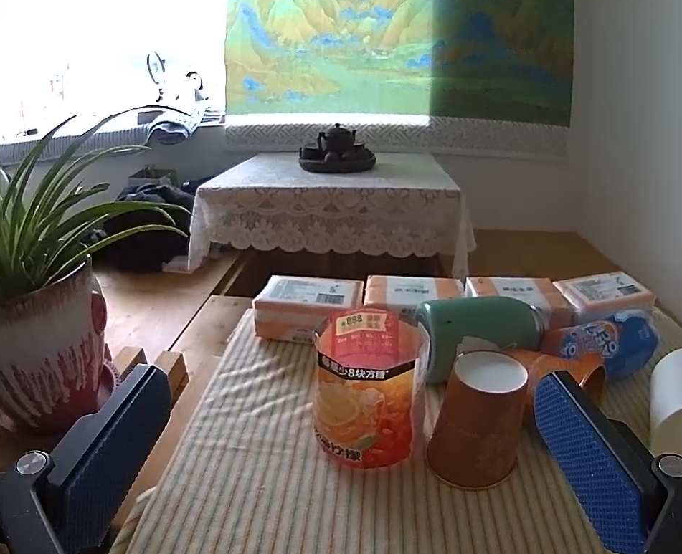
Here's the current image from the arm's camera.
(1) Point (455, 423) to the brown paper cup located at (478, 419), how far in inches? Leave out the unit.
Solution: 0.7
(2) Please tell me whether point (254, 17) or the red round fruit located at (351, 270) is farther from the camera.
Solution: No red round fruit in view
(3) In the actual world, point (178, 194) is how far from the green bottle located at (478, 326) in inches? Leave out the unit.
Solution: 50.5
(4) Where along the depth axis is the potted plant located at (22, 343), counting from the camera in inches? Leave out the unit.
Solution: 10.5
